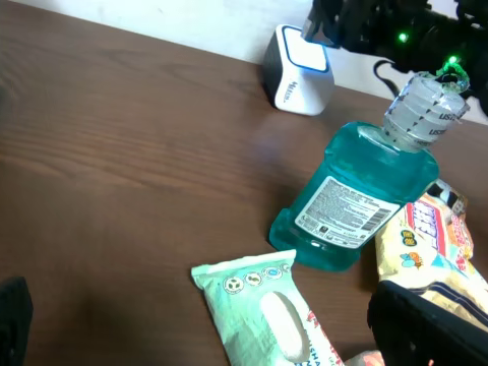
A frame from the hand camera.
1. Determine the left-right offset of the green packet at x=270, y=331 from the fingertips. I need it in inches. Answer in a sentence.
The left/right gap between the gripper fingers and the green packet at x=270, y=331 measures 1.5 inches to the right.
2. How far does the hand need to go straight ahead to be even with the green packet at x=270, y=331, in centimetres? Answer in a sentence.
Only counting the approach direction, the green packet at x=270, y=331 is forward of the fingertip plane by 7.2 centimetres.
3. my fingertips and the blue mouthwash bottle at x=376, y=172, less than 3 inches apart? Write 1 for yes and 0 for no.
0
